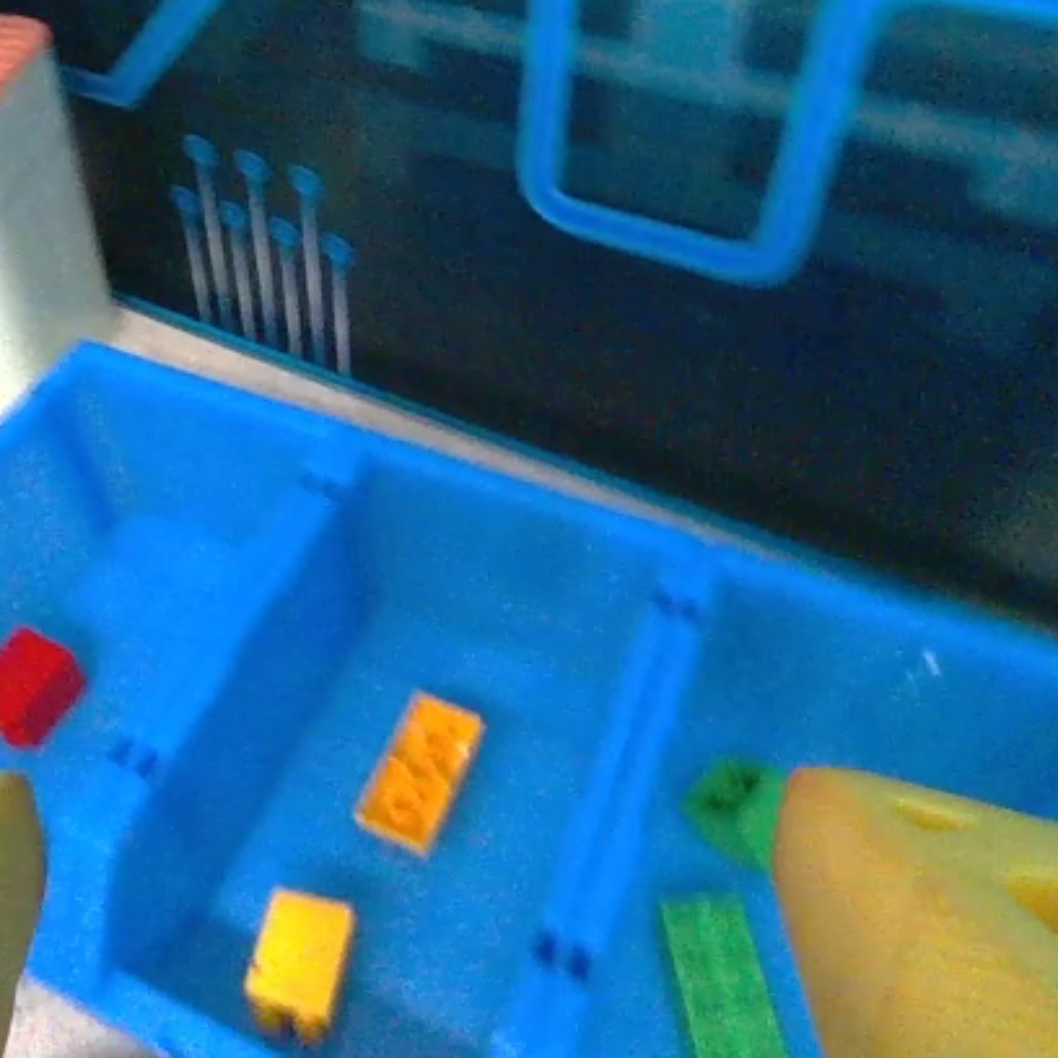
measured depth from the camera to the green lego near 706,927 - 15.2 inches.
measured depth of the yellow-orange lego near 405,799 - 16.7 inches.
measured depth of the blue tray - 15.7 inches.
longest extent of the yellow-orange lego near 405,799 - 2.5 inches.
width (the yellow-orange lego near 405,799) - 1.3 inches.
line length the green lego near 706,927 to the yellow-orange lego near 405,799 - 5.0 inches.
